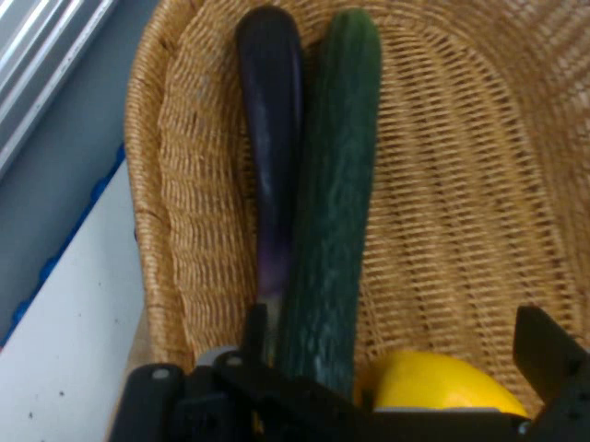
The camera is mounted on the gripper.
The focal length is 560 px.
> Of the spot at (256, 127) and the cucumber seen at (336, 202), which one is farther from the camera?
spot at (256, 127)
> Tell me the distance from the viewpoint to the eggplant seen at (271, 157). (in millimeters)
302
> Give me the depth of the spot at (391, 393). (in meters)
0.239
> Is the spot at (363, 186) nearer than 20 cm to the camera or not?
No
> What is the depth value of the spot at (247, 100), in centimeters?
31.0
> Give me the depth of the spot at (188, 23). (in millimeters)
310
